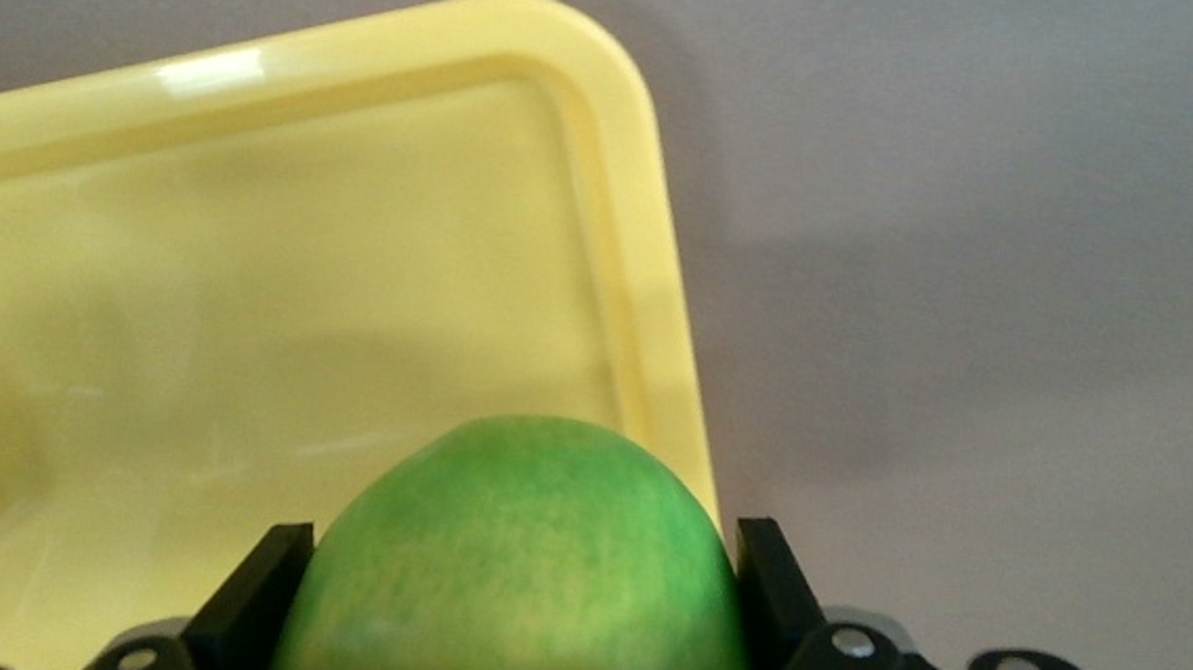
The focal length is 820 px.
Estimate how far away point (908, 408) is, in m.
0.254
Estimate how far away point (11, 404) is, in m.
0.255
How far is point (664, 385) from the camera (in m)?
0.218
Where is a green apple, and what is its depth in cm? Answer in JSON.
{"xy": [524, 589], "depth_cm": 10.3}
